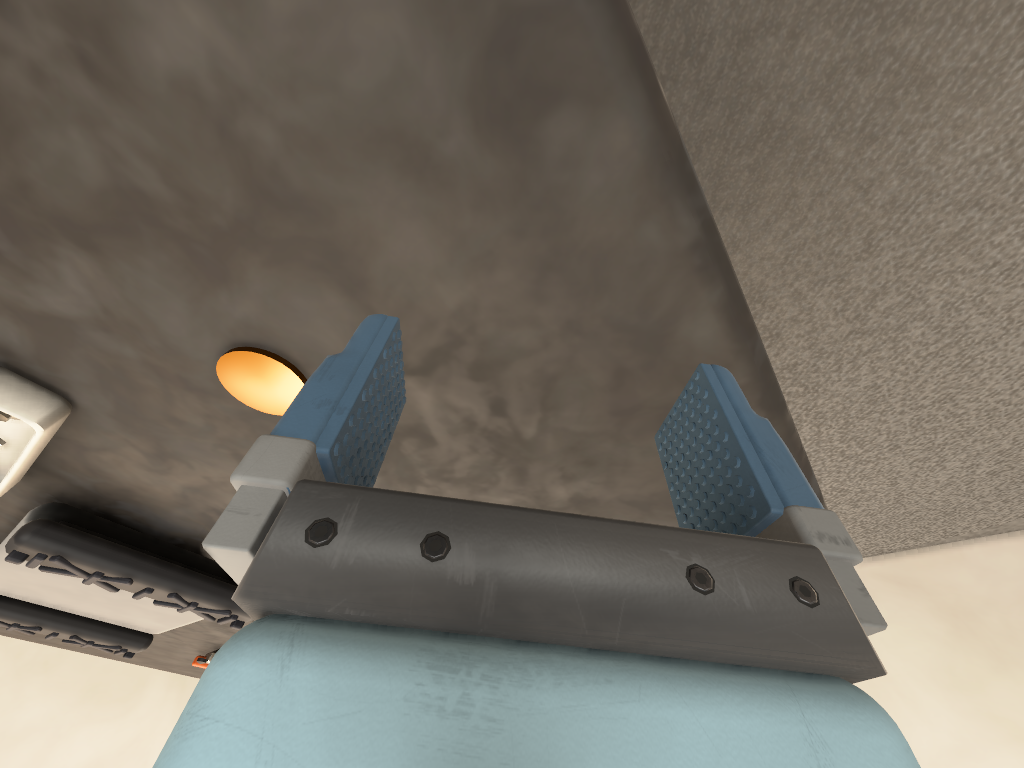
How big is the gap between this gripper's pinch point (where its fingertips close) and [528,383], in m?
0.09

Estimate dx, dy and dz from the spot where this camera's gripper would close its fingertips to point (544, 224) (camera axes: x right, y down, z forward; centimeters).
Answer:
(0.3, -6.6, 2.6)

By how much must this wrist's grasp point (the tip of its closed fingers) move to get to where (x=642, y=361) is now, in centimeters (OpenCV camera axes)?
(6.0, -1.2, 7.1)

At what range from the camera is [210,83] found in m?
0.13

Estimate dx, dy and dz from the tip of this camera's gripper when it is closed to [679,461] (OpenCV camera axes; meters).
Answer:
(0.045, 0.026, -0.007)

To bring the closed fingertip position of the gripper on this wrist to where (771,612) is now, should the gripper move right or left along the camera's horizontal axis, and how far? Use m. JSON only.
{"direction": "right", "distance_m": 0.031}

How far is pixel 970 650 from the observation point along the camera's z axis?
1550mm

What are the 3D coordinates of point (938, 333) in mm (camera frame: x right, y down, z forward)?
(1182, -140, 1047)

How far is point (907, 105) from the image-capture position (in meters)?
0.73

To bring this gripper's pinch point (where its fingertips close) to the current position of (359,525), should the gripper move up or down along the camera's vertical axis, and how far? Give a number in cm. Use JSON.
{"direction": "down", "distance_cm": 2.3}

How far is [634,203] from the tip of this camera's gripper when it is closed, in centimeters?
8.3

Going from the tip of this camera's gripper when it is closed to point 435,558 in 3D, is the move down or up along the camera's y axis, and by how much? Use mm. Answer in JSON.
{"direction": "down", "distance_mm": 27}

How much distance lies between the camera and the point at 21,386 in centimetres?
23.5

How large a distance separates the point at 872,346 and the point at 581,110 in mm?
1394

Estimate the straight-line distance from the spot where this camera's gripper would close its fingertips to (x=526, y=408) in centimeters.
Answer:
10.1

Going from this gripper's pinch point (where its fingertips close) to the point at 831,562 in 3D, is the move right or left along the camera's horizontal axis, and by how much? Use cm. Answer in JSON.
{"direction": "right", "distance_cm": 5.3}

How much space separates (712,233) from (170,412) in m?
0.34

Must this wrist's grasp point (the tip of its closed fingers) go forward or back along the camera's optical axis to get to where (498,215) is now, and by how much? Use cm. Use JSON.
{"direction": "forward", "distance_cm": 2.5}

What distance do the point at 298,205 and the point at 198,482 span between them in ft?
0.91

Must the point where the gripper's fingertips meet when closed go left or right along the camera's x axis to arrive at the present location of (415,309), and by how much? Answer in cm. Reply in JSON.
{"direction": "left", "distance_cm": 5.8}
